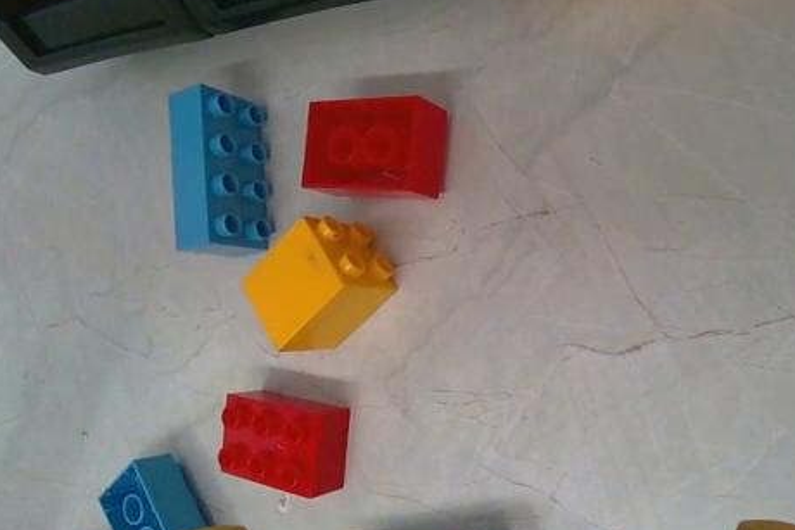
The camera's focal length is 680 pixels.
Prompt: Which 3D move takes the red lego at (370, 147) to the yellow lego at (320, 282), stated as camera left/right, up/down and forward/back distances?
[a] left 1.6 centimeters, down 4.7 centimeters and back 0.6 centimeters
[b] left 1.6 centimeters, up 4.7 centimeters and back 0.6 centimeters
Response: [a] left 1.6 centimeters, down 4.7 centimeters and back 0.6 centimeters

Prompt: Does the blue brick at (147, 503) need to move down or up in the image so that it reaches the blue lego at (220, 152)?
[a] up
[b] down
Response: [a] up

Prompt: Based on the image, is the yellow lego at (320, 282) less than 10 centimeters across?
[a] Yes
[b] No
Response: [a] Yes

